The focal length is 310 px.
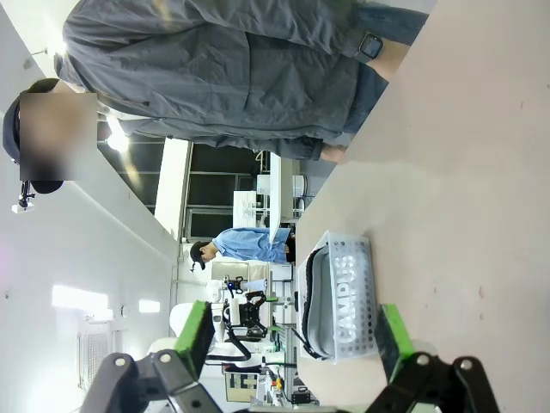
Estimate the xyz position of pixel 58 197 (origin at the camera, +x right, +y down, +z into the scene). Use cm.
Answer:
(-178.5, -14.4, 211.6)

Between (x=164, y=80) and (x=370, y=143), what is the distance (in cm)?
38.7

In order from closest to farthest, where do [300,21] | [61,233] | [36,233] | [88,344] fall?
1. [300,21]
2. [36,233]
3. [61,233]
4. [88,344]

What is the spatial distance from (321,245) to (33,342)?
233.6 centimetres

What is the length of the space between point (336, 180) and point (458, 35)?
1.560ft

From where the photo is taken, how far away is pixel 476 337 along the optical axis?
0.23 metres

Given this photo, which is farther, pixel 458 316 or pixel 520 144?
pixel 458 316

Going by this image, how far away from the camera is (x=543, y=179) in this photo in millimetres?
163

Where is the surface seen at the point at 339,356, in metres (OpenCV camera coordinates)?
(0.093, 0.209, 0.419)

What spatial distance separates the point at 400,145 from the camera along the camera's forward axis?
395mm

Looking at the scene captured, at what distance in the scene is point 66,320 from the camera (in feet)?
6.97

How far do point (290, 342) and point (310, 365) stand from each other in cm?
148.0

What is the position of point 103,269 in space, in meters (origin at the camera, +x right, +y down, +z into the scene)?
(-1.825, 0.579, 2.908)

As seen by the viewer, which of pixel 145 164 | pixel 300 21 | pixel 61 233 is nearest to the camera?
pixel 300 21

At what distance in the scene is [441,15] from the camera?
267 millimetres

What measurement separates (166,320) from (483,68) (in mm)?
5534

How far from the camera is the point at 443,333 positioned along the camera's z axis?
27.9 cm

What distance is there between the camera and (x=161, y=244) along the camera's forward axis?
497.5 centimetres

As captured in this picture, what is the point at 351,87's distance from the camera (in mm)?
567

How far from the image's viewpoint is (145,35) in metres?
0.45

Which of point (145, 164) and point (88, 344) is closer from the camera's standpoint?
point (88, 344)

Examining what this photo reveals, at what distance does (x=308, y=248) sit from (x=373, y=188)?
1.678 ft

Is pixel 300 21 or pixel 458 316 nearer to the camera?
pixel 458 316
